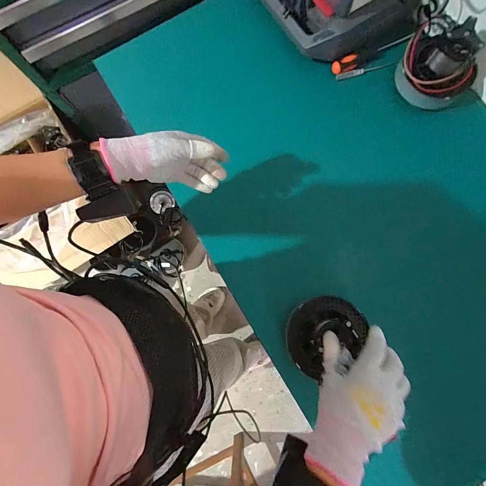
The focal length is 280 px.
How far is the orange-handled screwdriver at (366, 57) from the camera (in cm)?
55.4
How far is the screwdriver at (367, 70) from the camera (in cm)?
55.8
